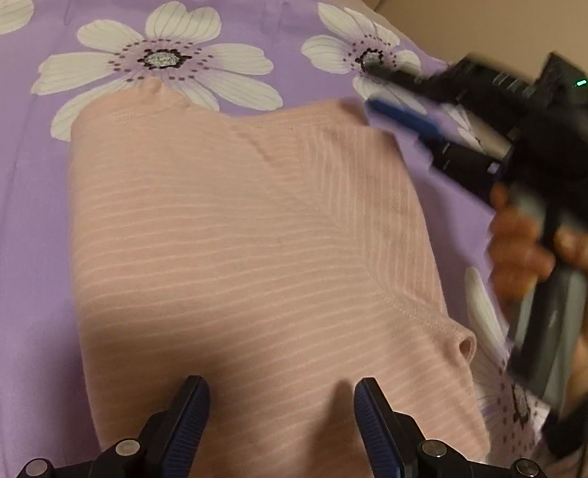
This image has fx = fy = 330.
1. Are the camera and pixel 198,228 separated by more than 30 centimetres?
No.
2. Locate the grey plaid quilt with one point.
No grey plaid quilt visible.
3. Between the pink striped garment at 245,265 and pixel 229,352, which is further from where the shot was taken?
The pink striped garment at 245,265.
